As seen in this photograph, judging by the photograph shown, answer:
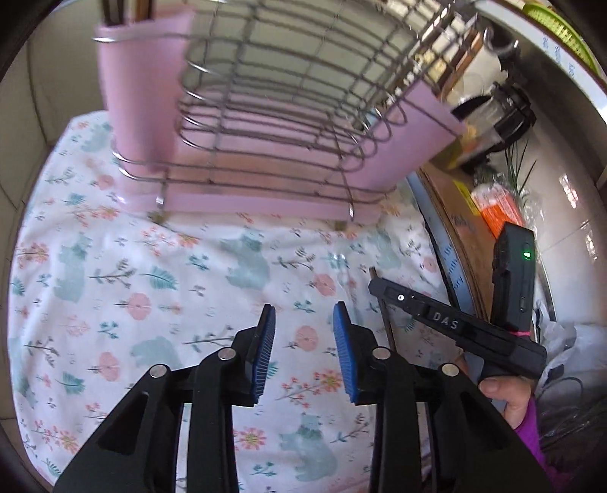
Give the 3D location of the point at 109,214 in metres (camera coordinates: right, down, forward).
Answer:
(-0.173, -0.032, 0.153)

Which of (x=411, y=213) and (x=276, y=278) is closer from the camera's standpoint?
(x=276, y=278)

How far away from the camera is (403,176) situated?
194 mm

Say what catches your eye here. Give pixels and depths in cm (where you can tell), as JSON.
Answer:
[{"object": "cardboard box", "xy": [459, 212], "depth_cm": 34.4}, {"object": "orange packet", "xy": [497, 209], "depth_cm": 37.8}, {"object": "blender", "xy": [505, 114]}, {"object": "floral cloth", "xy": [152, 284], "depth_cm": 15.4}, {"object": "dark stick", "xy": [385, 315], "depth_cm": 22.5}, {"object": "wire dish rack", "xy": [273, 125]}]

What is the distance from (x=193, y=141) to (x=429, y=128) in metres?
0.199

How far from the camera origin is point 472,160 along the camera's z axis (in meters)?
0.452

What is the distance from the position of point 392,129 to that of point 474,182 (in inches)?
19.24

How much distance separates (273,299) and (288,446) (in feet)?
0.418

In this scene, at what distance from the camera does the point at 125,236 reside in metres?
0.157

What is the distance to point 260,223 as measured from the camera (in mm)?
215

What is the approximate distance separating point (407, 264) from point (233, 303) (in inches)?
8.21

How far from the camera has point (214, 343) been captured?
157mm

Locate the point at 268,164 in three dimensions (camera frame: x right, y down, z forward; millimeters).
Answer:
(-32, -79, 204)

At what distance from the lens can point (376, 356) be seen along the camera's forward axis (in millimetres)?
75

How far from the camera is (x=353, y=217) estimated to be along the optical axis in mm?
224

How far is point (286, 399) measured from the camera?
155 mm

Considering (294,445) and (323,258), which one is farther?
(323,258)

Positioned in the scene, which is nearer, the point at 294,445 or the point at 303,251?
the point at 294,445
